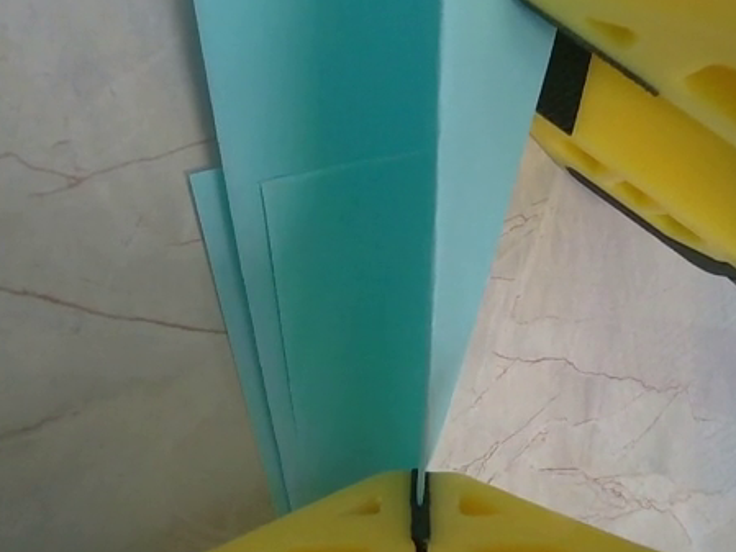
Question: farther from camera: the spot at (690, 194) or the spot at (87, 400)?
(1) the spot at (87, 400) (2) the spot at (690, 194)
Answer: 2

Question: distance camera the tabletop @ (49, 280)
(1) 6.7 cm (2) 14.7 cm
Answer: 1

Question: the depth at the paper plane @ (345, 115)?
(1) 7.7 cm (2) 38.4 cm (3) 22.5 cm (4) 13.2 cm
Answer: 1

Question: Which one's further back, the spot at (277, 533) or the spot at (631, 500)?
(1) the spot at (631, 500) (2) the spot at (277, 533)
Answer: 1

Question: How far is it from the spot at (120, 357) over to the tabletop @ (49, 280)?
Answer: 1.1 cm.

